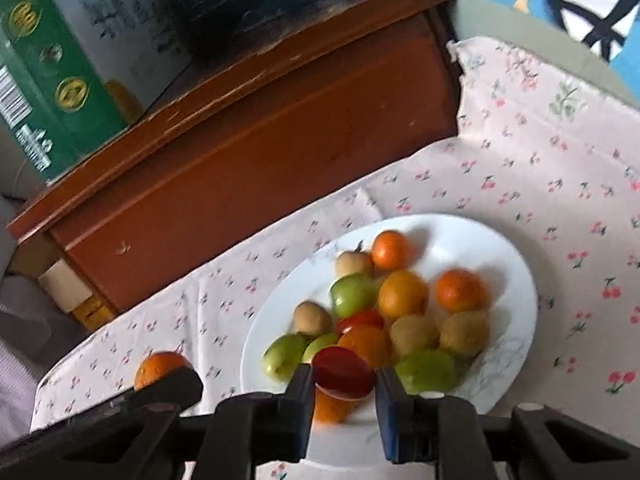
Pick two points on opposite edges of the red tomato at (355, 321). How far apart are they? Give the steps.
True size ≈ 3.1 cm
Opposite edges: (337, 325), (382, 317)
Size in pixels = √((382 - 337)² + (325 - 317)²) = 46 px
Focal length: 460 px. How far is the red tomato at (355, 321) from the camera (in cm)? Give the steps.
Distance = focal length × true size / size in pixels = 460 × 3.1 / 46 = 31.0 cm
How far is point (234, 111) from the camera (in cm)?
37.8
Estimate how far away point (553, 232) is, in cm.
29.9
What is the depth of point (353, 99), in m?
0.40
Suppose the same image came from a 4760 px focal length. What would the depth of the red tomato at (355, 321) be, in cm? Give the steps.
Distance = focal length × true size / size in pixels = 4760 × 3.1 / 46 = 320.8 cm
